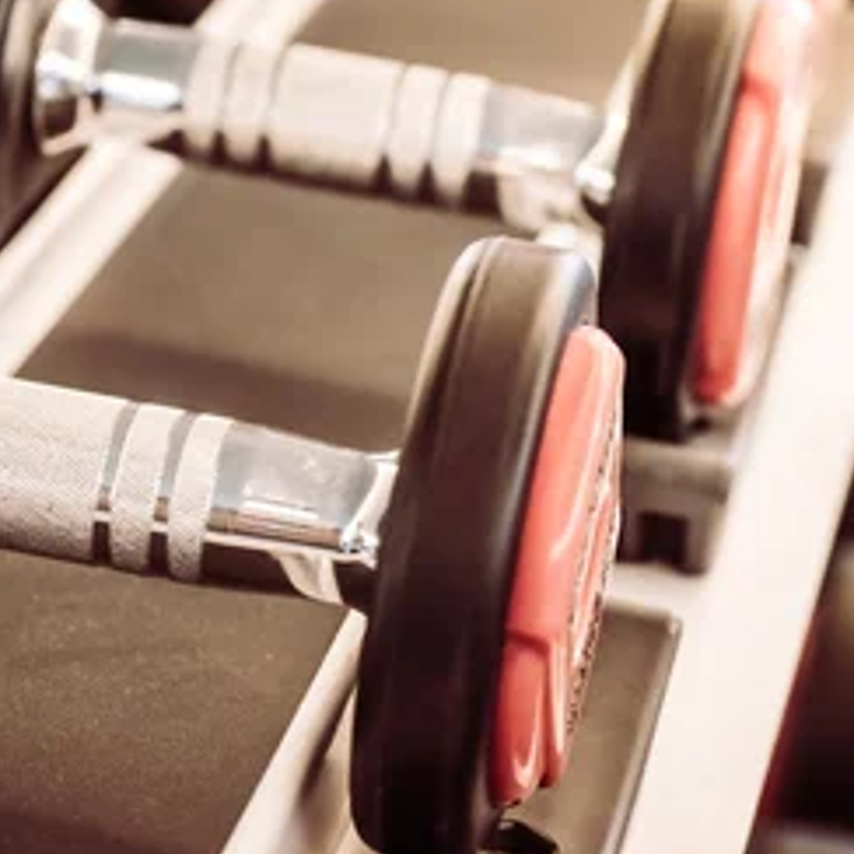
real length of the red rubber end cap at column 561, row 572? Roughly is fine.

8 centimeters

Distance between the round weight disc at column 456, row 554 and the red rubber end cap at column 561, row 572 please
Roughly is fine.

2 centimeters

